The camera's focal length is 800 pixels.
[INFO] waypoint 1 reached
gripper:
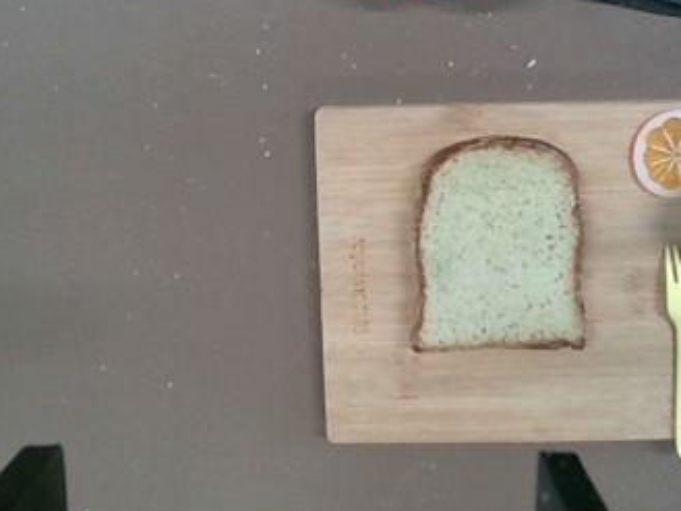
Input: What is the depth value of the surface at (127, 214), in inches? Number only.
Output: 21.9
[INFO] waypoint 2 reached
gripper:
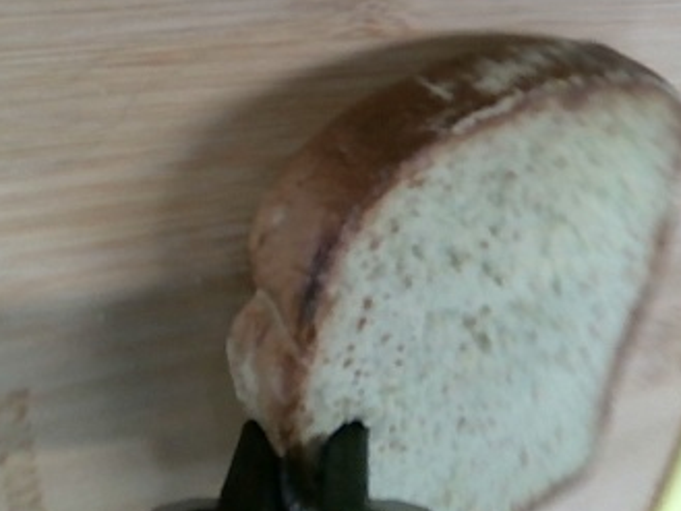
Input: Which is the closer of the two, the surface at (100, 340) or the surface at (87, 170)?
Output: surface at (87, 170)
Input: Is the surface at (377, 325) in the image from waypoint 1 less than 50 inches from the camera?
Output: yes
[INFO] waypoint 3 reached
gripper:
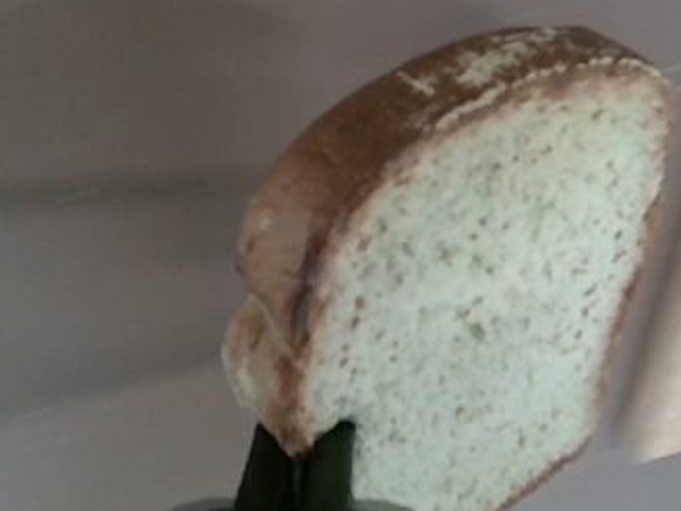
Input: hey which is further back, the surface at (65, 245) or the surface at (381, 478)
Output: surface at (65, 245)
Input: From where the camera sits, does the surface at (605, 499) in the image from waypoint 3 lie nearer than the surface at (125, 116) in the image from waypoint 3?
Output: no
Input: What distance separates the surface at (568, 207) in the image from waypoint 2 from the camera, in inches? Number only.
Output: 6.3
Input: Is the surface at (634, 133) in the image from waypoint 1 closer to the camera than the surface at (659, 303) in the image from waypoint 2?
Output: no
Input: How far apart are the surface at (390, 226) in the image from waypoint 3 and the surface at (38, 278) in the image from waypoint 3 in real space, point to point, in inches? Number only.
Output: 6.7
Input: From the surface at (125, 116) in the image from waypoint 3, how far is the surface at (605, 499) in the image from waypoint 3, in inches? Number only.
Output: 13.8
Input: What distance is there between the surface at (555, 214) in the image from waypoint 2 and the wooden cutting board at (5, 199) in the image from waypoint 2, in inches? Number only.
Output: 4.0
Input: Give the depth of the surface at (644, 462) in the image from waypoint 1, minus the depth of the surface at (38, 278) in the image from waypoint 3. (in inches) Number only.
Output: 12.8
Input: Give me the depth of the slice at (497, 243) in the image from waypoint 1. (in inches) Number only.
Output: 20.4
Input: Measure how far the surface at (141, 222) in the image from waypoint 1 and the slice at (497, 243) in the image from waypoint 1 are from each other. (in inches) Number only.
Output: 9.6
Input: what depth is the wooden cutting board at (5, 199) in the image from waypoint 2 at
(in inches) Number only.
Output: 5.5
